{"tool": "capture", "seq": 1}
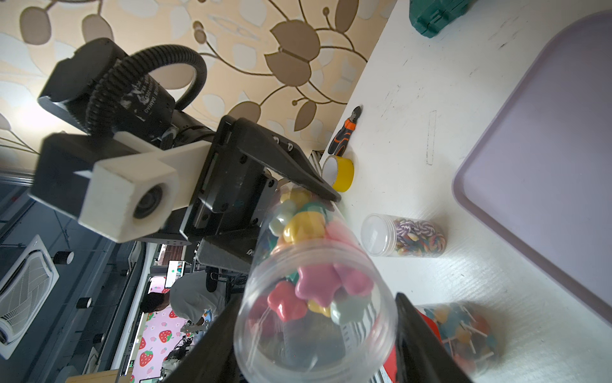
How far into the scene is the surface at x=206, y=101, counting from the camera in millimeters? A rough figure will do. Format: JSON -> {"value_mm": 620}
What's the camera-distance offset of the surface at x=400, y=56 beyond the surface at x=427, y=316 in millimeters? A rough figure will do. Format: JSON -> {"value_mm": 228}
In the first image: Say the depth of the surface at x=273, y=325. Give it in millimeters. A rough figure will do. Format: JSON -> {"value_mm": 89}
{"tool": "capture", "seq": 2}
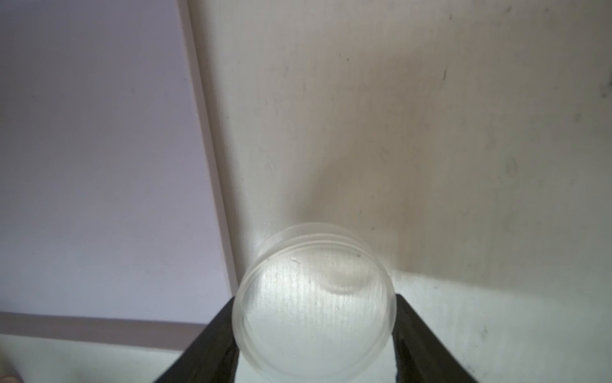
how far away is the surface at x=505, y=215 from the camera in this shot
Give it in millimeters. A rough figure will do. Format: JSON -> {"value_mm": 101}
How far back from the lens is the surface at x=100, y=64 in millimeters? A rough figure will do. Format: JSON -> {"value_mm": 124}
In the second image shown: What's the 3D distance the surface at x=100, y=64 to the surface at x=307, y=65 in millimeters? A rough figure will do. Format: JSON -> {"value_mm": 123}
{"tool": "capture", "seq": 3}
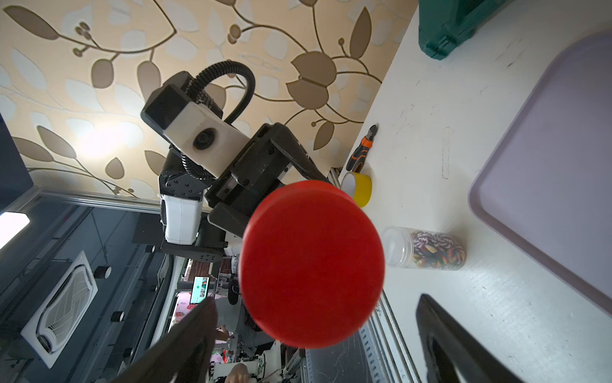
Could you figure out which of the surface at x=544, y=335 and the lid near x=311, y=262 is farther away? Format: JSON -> {"value": "surface at x=544, y=335"}
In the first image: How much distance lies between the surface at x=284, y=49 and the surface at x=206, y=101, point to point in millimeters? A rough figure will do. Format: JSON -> {"value_mm": 260}
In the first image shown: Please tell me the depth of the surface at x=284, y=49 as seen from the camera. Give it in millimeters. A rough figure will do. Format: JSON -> {"value_mm": 578}
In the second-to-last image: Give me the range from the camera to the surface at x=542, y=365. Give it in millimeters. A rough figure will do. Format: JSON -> {"value_mm": 108}
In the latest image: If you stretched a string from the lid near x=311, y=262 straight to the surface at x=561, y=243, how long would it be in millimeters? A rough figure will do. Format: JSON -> {"value_mm": 301}
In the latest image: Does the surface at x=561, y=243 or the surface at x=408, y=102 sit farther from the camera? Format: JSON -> {"value": "surface at x=408, y=102"}
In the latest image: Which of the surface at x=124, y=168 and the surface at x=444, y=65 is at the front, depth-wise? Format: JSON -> {"value": "surface at x=444, y=65"}
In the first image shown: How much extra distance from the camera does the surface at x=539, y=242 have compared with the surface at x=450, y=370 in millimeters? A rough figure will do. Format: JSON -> {"value_mm": 167}
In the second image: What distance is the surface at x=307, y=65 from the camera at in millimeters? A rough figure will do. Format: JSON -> {"value_mm": 106}
